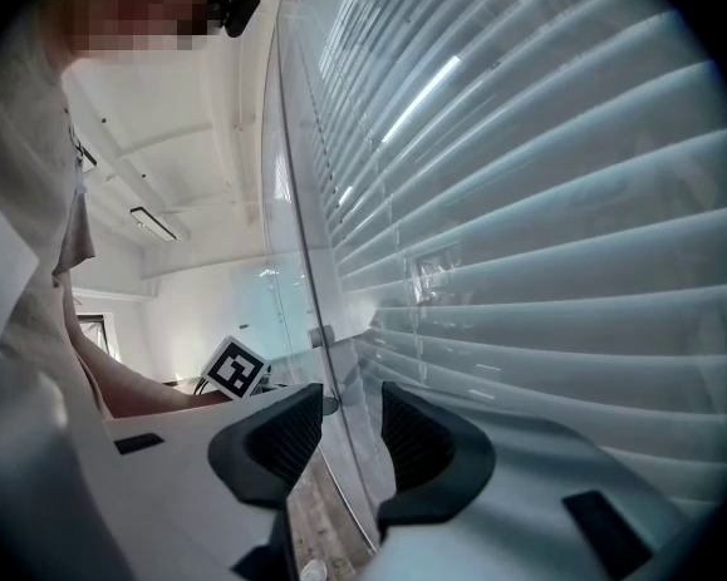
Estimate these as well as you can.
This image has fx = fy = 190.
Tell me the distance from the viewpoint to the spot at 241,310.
approximately 369cm

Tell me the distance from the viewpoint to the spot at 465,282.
approximately 10cm

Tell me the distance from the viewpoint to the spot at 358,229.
approximately 20cm

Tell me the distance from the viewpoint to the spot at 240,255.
approximately 386cm

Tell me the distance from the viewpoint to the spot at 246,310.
approximately 373cm

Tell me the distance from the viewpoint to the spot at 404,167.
approximately 12cm

